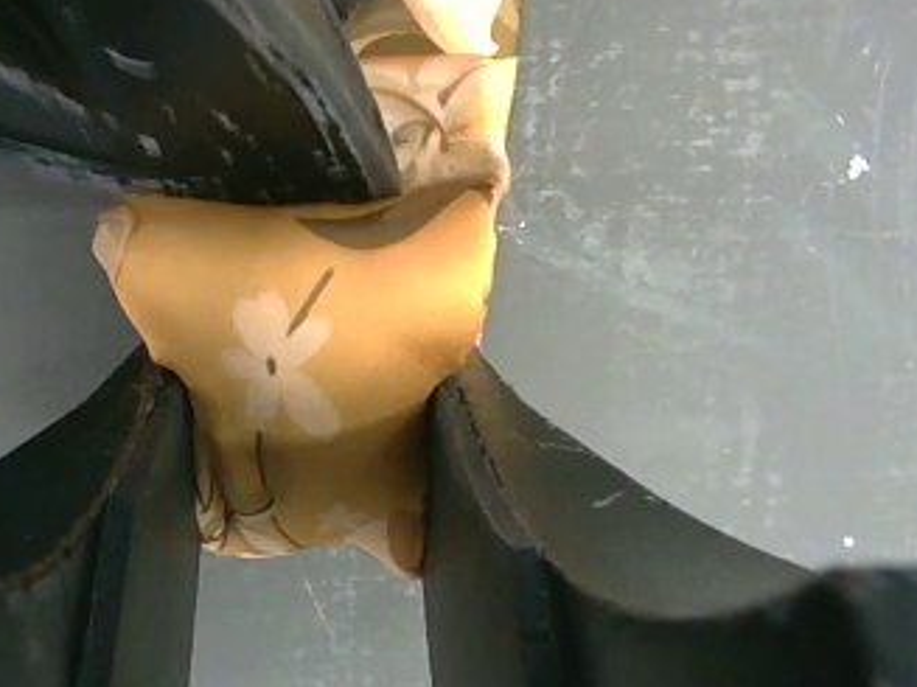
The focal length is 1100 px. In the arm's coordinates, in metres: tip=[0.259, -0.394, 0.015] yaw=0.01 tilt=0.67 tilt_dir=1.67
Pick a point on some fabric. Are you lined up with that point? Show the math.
Fabric: at (309, 326)
Spot straight below the gripper: (310, 341)
Error right in the picture ≈ 0.003 m
Error up in the picture ≈ 0.013 m
Picture right, in the arm's axes = (cos(yaw), sin(yaw)) = (cos(0.01), sin(0.01)) = (1.000, 0.010)
Picture up, in the arm's axes = (-sin(yaw), cos(yaw)) = (-0.010, 1.000)
Move = error right × picture right + error up × picture up = 0.003 × (1.000, 0.010) + 0.013 × (-0.010, 1.000) = (0.003, 0.013) m
Target = tip + move = (0.259, -0.394) + (0.003, 0.013) = (0.262, -0.381) m
Length of the move = √(0.003² + 0.013²) = 0.013 m
Lined up (within 0.02 m)? 0.013 < 0.02, so yes
